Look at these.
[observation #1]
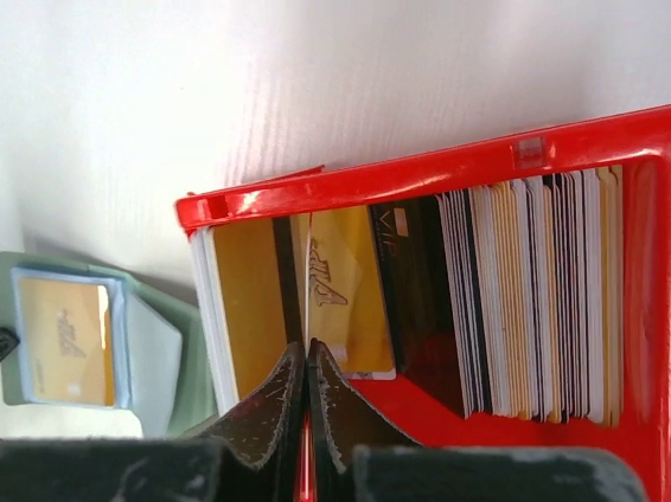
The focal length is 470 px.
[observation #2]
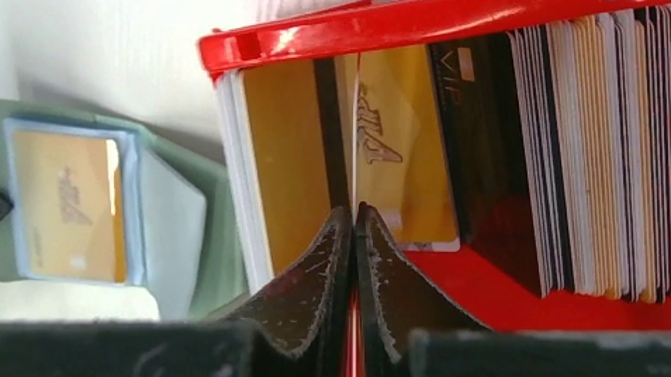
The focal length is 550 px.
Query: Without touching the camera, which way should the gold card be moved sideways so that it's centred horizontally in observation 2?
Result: right
